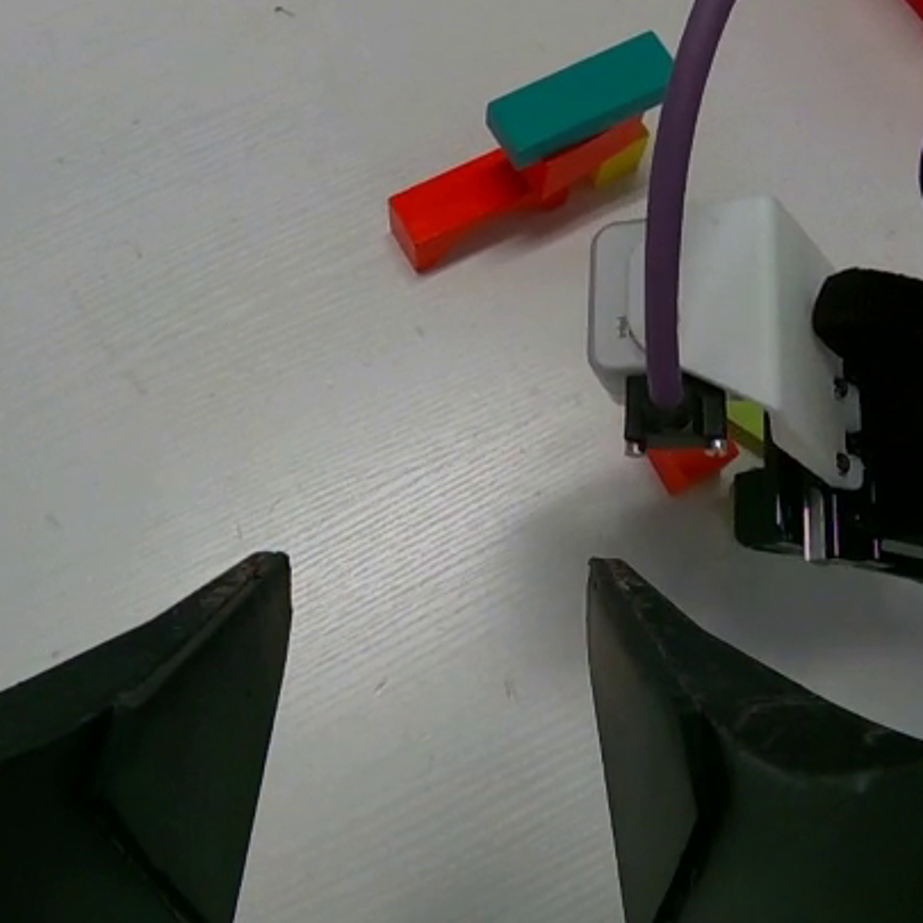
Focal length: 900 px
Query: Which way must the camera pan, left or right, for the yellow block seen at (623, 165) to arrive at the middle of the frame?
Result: right
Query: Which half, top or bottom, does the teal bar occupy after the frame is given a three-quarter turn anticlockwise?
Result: bottom
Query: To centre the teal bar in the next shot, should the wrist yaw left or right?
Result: right
